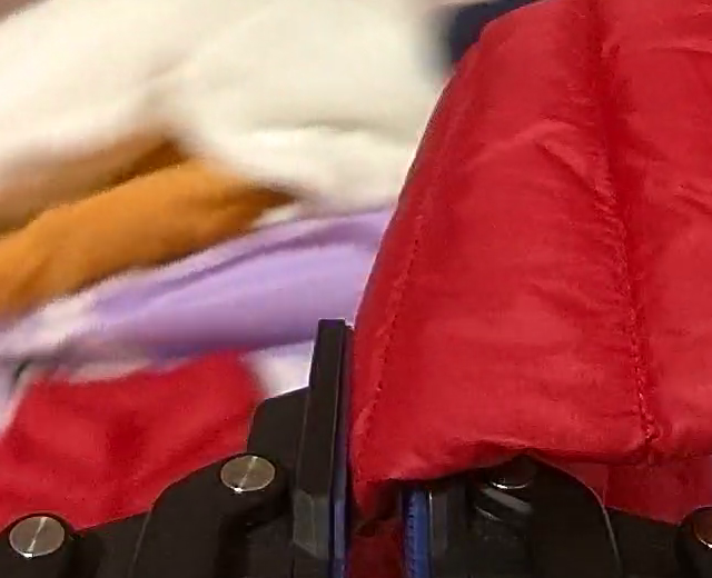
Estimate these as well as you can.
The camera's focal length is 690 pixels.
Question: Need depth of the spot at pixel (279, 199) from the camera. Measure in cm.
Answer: 53.3 centimeters

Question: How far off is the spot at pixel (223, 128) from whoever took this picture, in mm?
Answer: 549 millimeters

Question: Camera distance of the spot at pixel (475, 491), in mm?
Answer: 82 millimeters

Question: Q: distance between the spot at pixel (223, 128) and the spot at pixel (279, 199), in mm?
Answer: 81 millimeters

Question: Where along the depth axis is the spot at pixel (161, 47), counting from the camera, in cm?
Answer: 55.8 centimeters

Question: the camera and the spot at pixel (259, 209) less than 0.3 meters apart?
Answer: no

